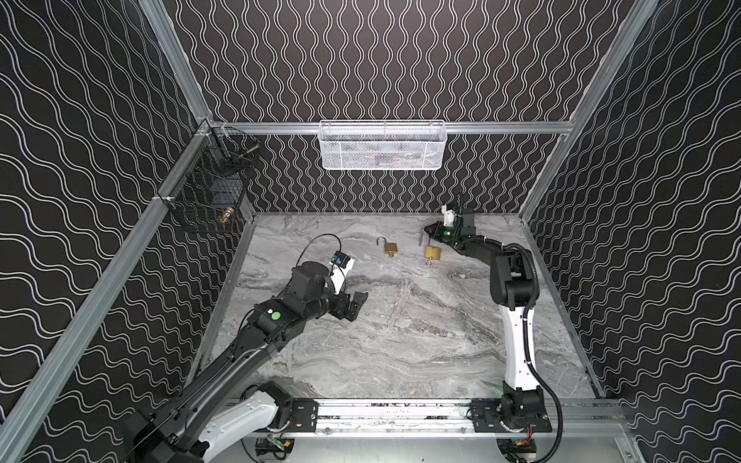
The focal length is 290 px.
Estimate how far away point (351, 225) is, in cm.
119.6
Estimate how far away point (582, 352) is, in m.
0.920
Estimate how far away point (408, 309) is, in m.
0.960
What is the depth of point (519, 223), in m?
1.206
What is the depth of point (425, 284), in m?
1.019
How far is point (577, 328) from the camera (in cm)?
95.3
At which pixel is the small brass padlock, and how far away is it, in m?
(390, 249), 1.110 m
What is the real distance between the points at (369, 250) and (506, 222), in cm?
59.2
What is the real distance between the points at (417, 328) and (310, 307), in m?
0.448
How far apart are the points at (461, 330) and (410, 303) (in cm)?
18.2
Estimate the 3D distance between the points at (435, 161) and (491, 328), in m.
0.562
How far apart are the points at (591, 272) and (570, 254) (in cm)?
11.7
